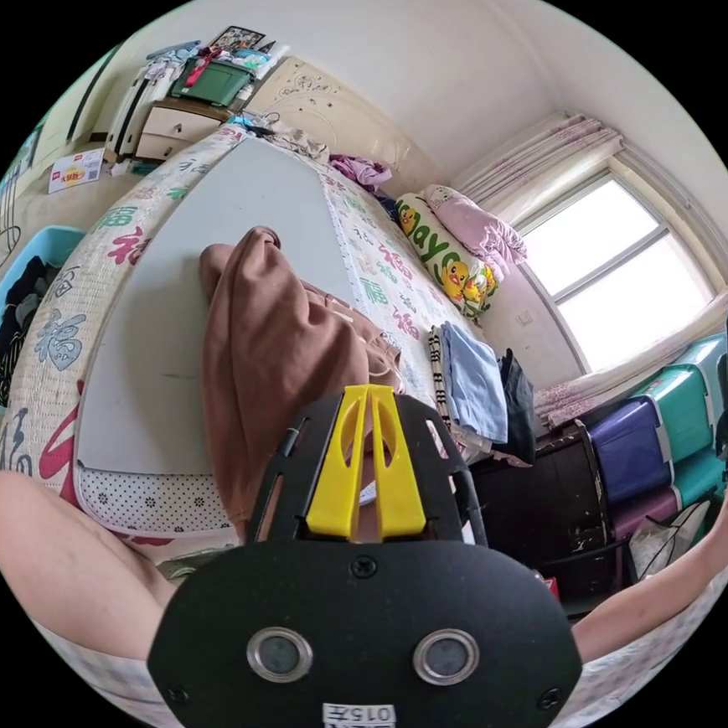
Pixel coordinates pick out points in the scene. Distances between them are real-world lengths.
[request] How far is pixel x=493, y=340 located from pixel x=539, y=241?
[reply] 109.1 cm.
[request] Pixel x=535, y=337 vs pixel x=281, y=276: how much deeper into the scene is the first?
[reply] 122.4 cm.
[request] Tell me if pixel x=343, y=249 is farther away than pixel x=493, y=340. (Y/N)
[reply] N.
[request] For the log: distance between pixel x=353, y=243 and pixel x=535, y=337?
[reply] 148.3 cm.
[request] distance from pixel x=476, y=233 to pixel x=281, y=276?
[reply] 136.9 cm.
